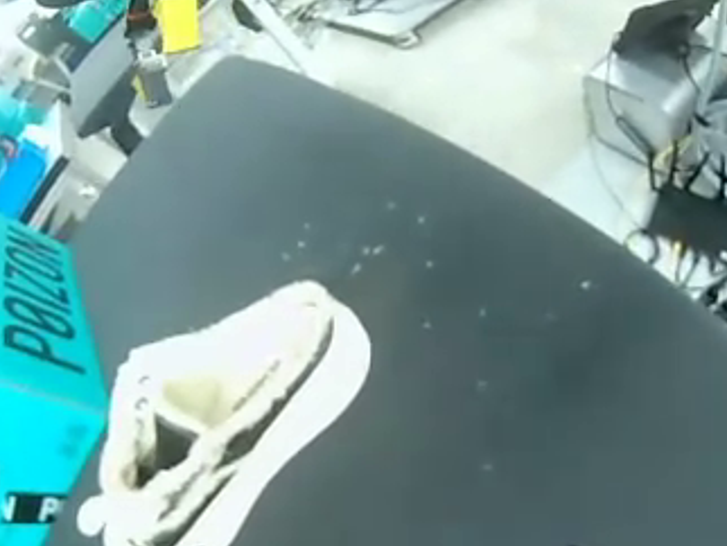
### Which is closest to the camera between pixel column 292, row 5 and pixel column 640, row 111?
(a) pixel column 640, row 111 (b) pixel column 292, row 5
(a)

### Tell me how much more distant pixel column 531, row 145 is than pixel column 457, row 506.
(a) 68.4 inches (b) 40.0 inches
(b)

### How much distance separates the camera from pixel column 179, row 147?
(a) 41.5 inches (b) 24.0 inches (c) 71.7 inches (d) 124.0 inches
(b)

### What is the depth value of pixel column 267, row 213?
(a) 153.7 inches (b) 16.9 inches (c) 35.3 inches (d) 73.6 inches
(b)

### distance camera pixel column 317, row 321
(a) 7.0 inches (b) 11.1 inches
(b)

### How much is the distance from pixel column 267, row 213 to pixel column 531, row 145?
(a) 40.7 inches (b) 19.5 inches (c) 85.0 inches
(a)

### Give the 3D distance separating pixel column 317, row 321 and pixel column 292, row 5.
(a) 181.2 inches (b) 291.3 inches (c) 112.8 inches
(c)

